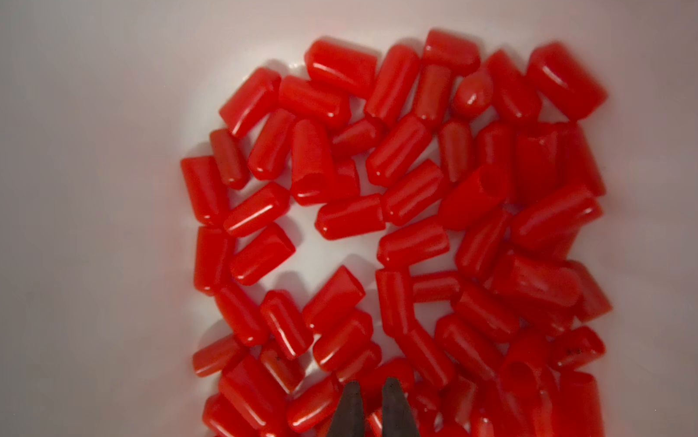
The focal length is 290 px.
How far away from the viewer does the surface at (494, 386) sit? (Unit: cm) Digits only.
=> 9.5
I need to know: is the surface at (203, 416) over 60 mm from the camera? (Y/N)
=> Y
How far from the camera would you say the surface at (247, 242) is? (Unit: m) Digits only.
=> 0.112
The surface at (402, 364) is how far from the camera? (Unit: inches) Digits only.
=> 4.1
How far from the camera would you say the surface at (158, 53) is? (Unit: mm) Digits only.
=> 86
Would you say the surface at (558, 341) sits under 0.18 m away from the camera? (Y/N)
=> Y
